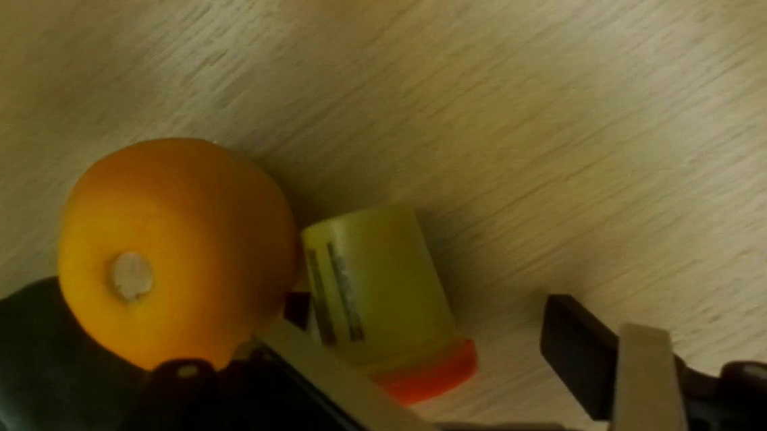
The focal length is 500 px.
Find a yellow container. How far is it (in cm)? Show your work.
Pixel: (385, 289)
Edge pixels: (337, 216), (419, 401)
Apparent size = sqrt((419 - 337)^2 + (401 - 216)^2) = 202 px
Actual size ≈ 5.6 cm
Distance from the camera = focal length * actual size / apparent size = 500 * 5.6 / 202 = 13.9 cm
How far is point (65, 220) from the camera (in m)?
0.142
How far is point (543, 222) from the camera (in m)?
0.167
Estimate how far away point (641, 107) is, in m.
0.155
